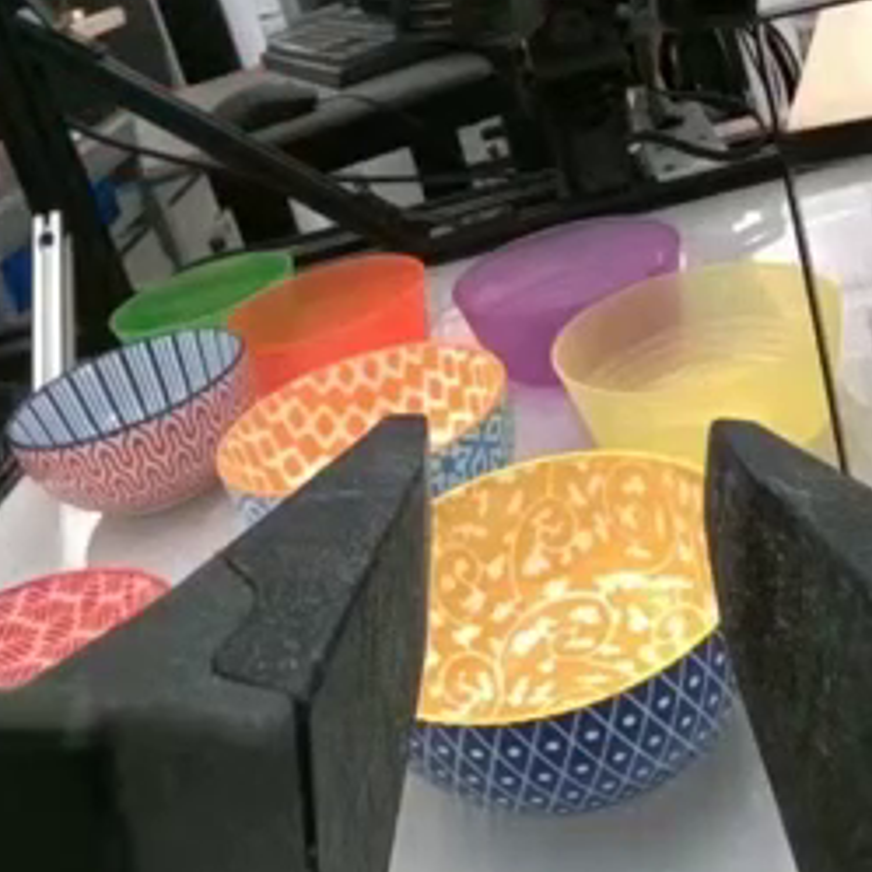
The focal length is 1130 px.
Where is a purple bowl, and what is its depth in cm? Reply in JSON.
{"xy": [534, 285], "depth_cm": 62.0}
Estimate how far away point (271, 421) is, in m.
0.523
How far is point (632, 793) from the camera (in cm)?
29.2
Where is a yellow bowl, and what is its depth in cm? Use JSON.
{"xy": [628, 688], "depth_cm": 27.4}
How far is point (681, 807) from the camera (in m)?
0.324
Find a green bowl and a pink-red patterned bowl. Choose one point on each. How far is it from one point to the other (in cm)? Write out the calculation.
Green bowl: pixel (215, 285), depth ≈ 76.6 cm
Pink-red patterned bowl: pixel (113, 436), depth ≈ 53.1 cm
Difference across the image ≈ 6.9 cm
Depth difference = 76.6 − 53.1 = 23.5 cm
Straight-line distance = √(difference across the image² + depth difference²) = √(6.9² + 23.5²) = 24.5 cm
